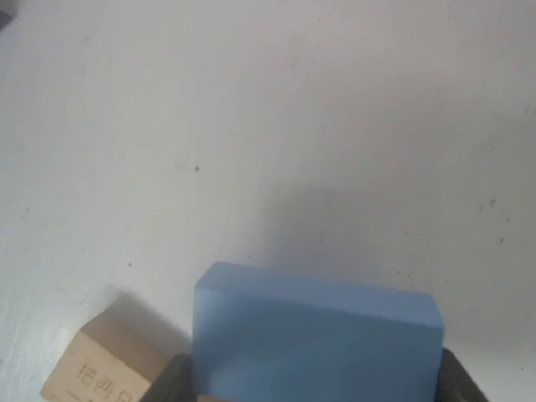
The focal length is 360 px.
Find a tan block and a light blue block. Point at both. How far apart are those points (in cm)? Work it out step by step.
Tan block: pixel (108, 367), depth ≈ 11.1 cm
Light blue block: pixel (304, 344), depth ≈ 8.3 cm
Gap across the image ≈ 6.1 cm
Depth gap = 11.1 - 8.3 = 2.8 cm
Total distance = sqrt(gap across the image^2 + depth gap^2) = sqrt(6.1^2 + 2.8^2) = 6.7 cm
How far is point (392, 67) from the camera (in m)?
0.12
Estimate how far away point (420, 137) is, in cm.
11.6
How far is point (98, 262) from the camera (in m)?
0.12
